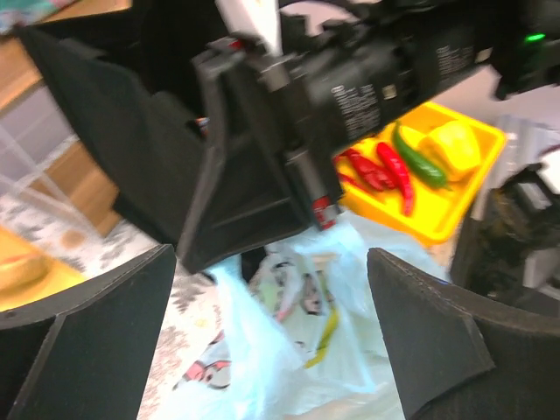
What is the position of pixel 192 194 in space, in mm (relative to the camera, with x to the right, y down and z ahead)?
(-77, -18, 330)

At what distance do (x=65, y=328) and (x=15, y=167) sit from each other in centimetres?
67.3

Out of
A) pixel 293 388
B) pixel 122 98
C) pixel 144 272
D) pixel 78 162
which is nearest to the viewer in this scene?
pixel 144 272

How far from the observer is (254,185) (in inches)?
7.35

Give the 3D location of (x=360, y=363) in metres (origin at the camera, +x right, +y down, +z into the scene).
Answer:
(0.073, 0.124, 0.282)

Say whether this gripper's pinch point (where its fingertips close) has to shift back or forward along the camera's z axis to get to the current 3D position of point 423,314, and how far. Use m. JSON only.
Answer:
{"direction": "back", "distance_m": 0.056}

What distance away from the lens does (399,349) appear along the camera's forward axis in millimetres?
111

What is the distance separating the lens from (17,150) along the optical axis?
1.932 feet

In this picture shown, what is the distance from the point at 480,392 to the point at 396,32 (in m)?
0.159

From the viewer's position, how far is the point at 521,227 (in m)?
0.394

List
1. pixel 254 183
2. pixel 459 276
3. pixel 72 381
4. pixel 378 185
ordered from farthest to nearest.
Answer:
pixel 378 185
pixel 459 276
pixel 254 183
pixel 72 381

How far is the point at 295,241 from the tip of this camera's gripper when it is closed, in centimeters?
6.9

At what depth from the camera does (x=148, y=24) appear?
0.360 metres

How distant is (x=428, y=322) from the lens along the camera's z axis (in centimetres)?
9.1

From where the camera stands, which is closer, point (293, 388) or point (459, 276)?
point (293, 388)

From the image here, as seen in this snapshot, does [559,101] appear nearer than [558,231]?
No

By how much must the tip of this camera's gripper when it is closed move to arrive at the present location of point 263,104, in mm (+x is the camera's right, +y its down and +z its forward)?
(-3, -66, 3)

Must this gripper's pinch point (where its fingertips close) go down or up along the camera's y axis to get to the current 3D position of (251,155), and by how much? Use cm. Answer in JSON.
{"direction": "up", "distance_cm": 4.7}

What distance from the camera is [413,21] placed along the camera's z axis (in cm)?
16.6

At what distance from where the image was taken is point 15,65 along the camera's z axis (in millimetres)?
355

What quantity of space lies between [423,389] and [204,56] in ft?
0.526

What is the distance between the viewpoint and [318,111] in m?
0.160

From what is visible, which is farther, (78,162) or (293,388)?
(78,162)

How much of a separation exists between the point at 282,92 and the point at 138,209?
429 mm

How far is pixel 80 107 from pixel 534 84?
38.0 centimetres

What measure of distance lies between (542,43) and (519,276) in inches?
15.69

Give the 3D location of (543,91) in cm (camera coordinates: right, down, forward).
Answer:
(46.4, -20.9, 58.1)
